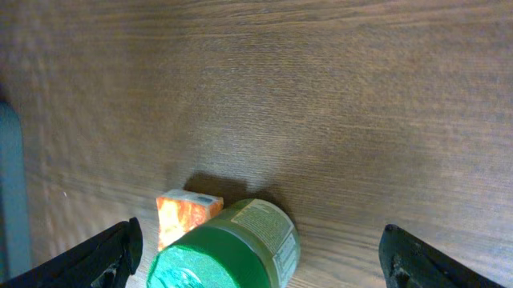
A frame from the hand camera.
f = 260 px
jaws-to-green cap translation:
left: 0.021 metres / down: 0.030 metres / forward: 0.016 metres
